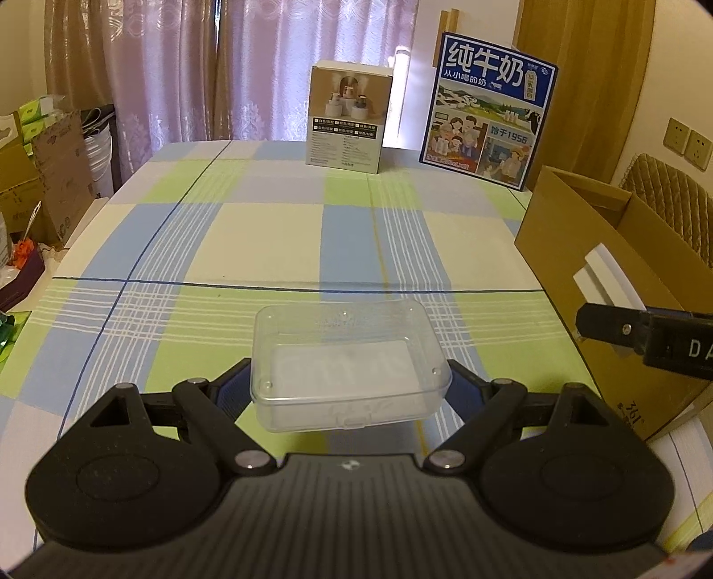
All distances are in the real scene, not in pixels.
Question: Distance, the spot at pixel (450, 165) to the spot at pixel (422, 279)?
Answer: That's roughly 36.6 cm.

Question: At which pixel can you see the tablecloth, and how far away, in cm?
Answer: (268, 240), 38.3 cm

